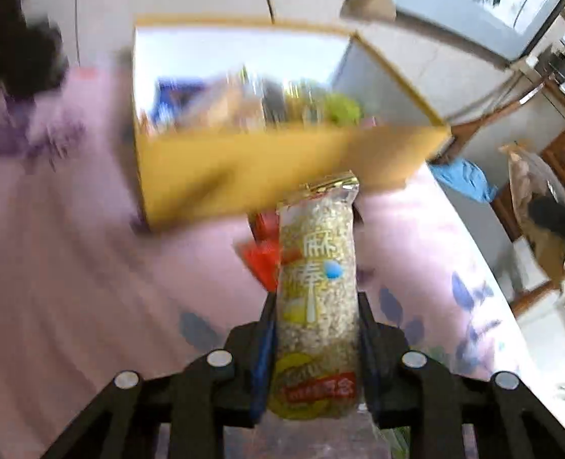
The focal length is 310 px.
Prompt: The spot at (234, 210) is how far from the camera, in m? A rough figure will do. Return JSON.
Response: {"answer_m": 0.29}

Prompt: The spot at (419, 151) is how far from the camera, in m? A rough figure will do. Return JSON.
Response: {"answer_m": 0.32}

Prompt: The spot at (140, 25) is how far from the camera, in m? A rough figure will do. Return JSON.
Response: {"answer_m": 0.28}

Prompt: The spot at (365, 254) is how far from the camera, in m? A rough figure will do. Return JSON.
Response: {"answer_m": 0.33}

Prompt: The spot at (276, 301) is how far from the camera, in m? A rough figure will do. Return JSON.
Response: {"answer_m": 0.11}

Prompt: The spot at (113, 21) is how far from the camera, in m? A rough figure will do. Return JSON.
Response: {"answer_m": 0.36}

